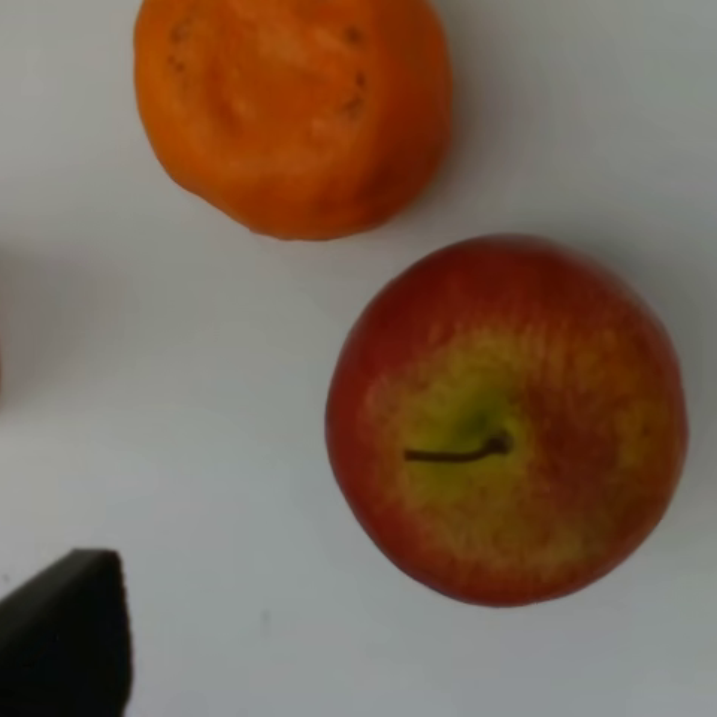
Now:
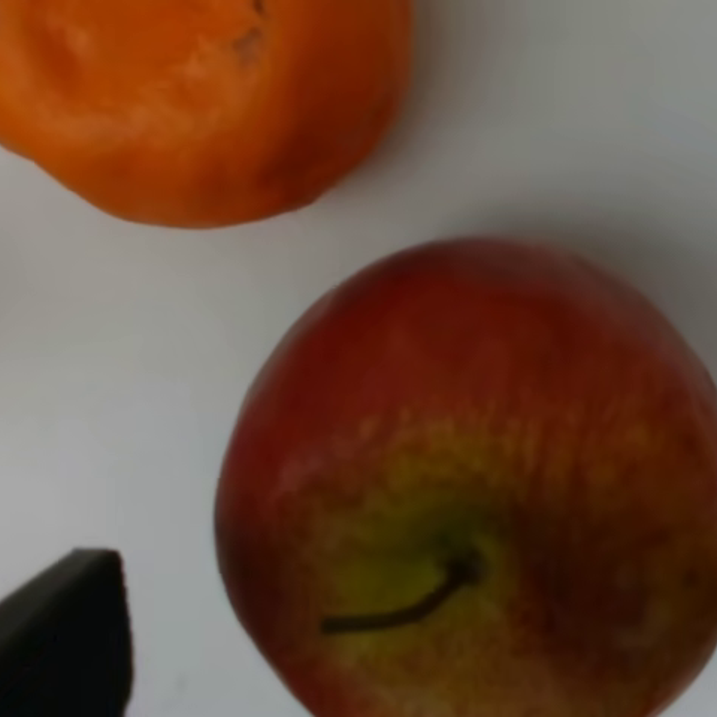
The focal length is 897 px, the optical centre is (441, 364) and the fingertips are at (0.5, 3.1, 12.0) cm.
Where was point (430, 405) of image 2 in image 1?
[475, 318]
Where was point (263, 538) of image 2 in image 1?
[364, 415]
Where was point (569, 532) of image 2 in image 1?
[566, 400]
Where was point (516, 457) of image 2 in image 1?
[530, 349]
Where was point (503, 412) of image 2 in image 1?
[521, 321]
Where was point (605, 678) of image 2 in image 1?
[593, 507]
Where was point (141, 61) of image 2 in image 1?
[282, 120]
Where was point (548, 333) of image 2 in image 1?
[549, 275]
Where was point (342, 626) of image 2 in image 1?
[419, 456]
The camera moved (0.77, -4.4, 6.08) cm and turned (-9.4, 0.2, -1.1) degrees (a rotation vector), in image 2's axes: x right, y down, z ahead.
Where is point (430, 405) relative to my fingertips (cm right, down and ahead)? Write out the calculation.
Same point in image 1: (475, 318)
Lens distortion: small
Without the rotation = (475, 318) rotated by (9.4, -0.2, 1.1) degrees = (475, 169)
Shift in y = 169 - 405 = -236 px
Pixels from centre = 169 - 364 = -195 px
Depth = (focal length * move down - pixels from centre * move ahead) / shift = (897 * (-4.4) - (-195) * 6.08) / (-236) = (-3946.8 - (-1185.6)) / (-236) = -2761.2 / (-236) = 11.7 cm
Right of the camera = (x - centre x) * depth / focal length = (430 - 441) * 11.7 / 897 = -0.1 cm
Down from the camera = (y - centre y) * depth / focal length = (405 - 364) * 11.7 / 897 = 0.5 cm
Offset = (right, down, depth) - fingertips = (-0.1, 0.5, 11.7) - (0.5, 3.1, 12.0) = (-0.6, -2.6, -0.3) cm
Between the fingers? no
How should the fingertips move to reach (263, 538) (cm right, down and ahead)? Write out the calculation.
Same point in image 1: (364, 415)
Lens distortion: small
Without the rotation = (364, 415) rotated by (9.4, -0.2, 1.1) degrees = (361, 266)
Shift in y = 266 - 538 = -272 px
Pixels from centre = 266 - 364 = -98 px
Depth = (focal length * move down - pixels from centre * move ahead) / shift = (897 * (-4.4) - (-98) * 6.08) / (-272) = (-3946.8 - (-595.84)) / (-272) = -3350.96 / (-272) = 12.3 cm
Right of the camera = (x - centre x) * depth / focal length = (263 - 441) * 12.3 / 897 = -2.4 cm
Down from the camera = (y - centre y) * depth / focal length = (538 - 364) * 12.3 / 897 = 2.4 cm
Offset = (right, down, depth) - fingertips = (-2.4, 2.4, 12.3) - (0.5, 3.1, 12.0) = (-2.9, -0.7, 0.3) cm
Between the fingers? maybe
